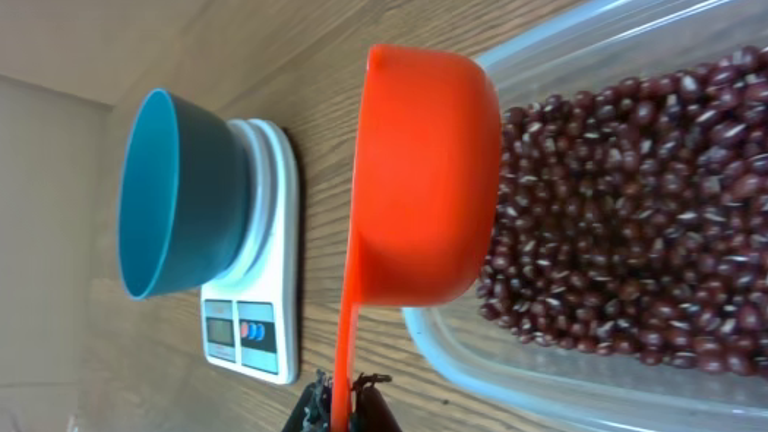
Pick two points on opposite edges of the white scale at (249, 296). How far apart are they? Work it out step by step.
Real span ~ 21.0 cm
Opposite edges: (248, 375), (251, 120)
Apparent span = sqrt((251 - 248)**2 + (375 - 120)**2) = 255 px
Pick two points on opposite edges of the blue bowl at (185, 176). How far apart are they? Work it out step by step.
Real span ~ 13.7 cm
Opposite edges: (176, 291), (192, 104)
Apparent span = sqrt((192 - 176)**2 + (291 - 104)**2) = 188 px
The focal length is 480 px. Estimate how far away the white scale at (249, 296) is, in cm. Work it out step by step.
Distance = focal length * real span / apparent span = 480 * 21.0 / 255 = 39.5 cm
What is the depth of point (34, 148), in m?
0.949
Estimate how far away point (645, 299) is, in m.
0.157
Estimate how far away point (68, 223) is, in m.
1.007
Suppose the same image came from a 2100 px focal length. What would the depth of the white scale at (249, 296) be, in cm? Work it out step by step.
Distance = focal length * real span / apparent span = 2100 * 21.0 / 255 = 172.9 cm
